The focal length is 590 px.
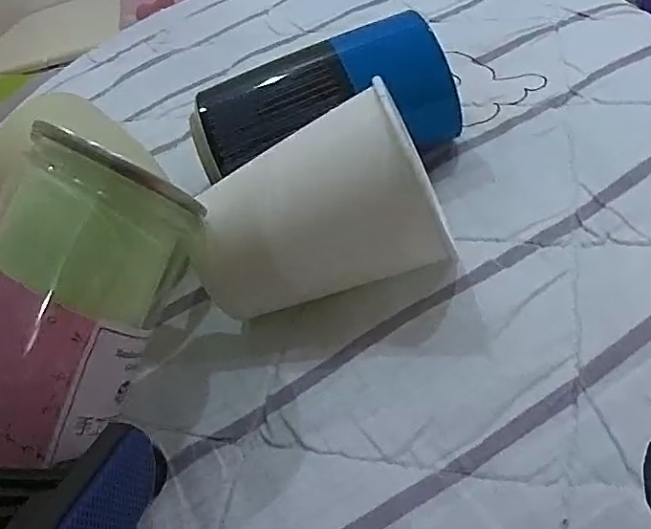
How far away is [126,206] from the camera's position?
0.529 feet

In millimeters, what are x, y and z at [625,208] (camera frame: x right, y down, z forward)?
(122, -23, 218)

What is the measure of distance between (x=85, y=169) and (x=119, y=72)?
33.0 centimetres

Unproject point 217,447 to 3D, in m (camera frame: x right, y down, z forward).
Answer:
(-0.039, 0.064, 0.199)

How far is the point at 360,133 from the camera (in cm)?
18.7

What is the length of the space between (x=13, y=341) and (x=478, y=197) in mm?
187

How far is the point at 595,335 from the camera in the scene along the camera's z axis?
0.18m

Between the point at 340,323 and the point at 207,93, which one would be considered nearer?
the point at 340,323

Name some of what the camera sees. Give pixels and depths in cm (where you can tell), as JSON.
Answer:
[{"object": "round striped table", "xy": [455, 471], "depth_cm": 16.9}, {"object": "blue-and-black cup", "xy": [331, 98]}, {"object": "white paper cup", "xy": [331, 212], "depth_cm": 19.1}]

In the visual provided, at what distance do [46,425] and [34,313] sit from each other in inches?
1.28

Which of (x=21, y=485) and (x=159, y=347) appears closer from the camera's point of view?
(x=21, y=485)

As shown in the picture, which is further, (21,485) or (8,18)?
(8,18)

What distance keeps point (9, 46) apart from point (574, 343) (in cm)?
179.8

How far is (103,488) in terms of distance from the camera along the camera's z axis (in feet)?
0.31

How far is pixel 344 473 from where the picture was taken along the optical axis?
0.18m

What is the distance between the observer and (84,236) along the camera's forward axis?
6.09 inches

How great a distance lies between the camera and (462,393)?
186 mm

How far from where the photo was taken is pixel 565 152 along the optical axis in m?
0.25
